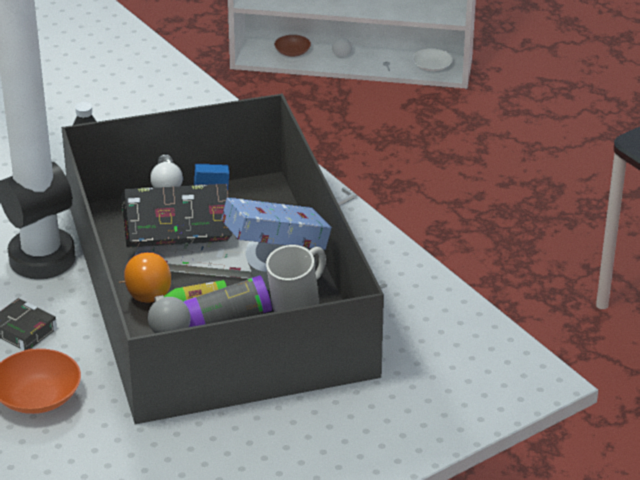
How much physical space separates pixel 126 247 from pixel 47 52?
696mm

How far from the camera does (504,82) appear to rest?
5026mm

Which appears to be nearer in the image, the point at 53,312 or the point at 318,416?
the point at 318,416

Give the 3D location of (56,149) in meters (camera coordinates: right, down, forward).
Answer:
(-0.495, -0.170, 3.393)

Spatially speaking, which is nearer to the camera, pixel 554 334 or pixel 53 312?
pixel 53 312

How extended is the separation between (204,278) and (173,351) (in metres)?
0.368

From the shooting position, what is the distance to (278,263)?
2.911 m

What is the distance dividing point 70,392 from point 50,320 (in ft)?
0.564

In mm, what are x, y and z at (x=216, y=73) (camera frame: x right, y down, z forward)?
(-290, -467, 5060)

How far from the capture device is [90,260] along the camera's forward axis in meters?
3.033

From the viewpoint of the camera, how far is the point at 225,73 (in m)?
5.060

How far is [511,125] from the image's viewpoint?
4.851 meters

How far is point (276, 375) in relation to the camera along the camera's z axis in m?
2.810

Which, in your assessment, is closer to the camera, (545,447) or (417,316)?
(417,316)

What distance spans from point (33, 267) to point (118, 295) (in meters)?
0.155

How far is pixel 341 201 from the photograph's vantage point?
3247 millimetres

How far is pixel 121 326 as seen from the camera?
107.77 inches
